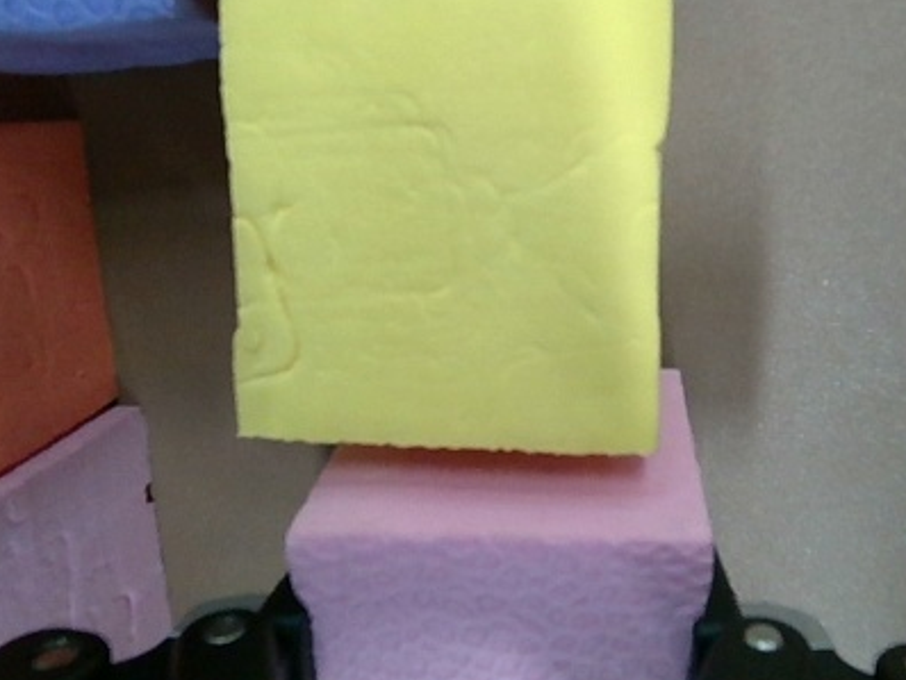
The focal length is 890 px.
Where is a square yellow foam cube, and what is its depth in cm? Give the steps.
Location: (447, 137)
Edges: (235, 214), (659, 214)
Apparent size = 659 - 235 = 424 px
Physical size ≈ 5.5 cm
Depth = focal length × physical size / apparent size = 890 × 5.5 / 424 = 11.5 cm
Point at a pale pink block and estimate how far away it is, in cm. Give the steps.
Location: (504, 603)
Edges: (312, 614), (711, 571)
Apparent size = √((711 - 312)² + (614 - 571)²) = 401 px
Physical size ≈ 5.8 cm
Depth = focal length × physical size / apparent size = 890 × 5.8 / 401 = 12.9 cm
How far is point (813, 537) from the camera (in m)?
0.179
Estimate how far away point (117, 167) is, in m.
0.175
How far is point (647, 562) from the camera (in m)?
0.124
